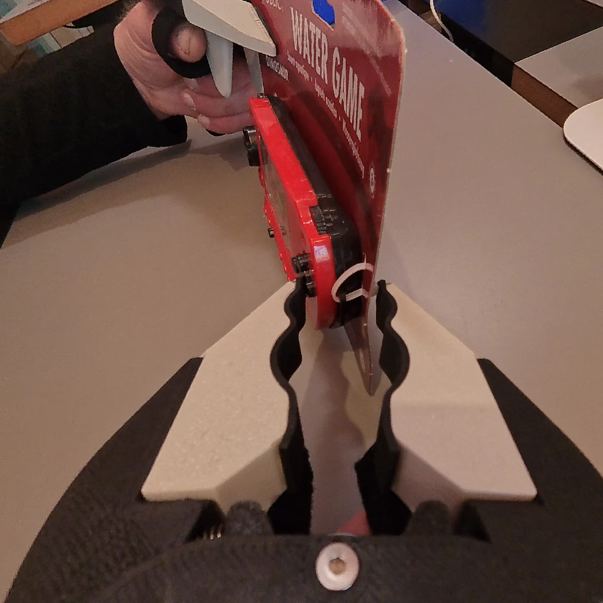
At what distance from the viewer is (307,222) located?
142mm

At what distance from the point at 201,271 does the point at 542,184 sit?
0.242 meters

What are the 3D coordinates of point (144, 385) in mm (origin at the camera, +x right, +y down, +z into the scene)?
(-96, 54, 237)

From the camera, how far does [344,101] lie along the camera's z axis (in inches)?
4.92

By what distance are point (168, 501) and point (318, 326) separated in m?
0.097

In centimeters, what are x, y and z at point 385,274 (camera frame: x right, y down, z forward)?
(5.4, -1.6, 21.9)

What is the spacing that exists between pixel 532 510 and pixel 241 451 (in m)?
0.052

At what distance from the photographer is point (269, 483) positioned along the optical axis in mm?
69

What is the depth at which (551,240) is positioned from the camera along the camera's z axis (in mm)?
190

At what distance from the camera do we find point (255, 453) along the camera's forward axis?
0.069 m

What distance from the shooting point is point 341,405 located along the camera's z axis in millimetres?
181

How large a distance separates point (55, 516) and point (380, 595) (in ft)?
0.174

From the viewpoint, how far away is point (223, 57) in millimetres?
247

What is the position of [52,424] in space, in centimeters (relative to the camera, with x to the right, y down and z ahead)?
(-15.5, 7.9, 24.5)

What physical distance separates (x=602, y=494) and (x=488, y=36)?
16.55 inches

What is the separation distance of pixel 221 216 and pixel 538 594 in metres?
0.310

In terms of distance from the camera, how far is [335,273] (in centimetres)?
13.7

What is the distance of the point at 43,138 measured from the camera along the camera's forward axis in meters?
0.377
